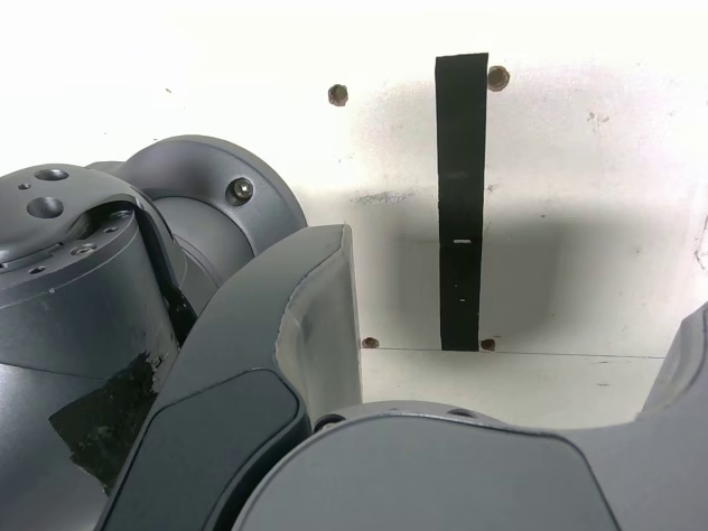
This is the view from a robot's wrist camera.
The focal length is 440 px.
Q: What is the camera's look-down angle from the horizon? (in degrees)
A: 58
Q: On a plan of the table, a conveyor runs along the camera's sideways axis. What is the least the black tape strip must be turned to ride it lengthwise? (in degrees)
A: 83
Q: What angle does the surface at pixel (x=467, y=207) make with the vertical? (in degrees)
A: 90
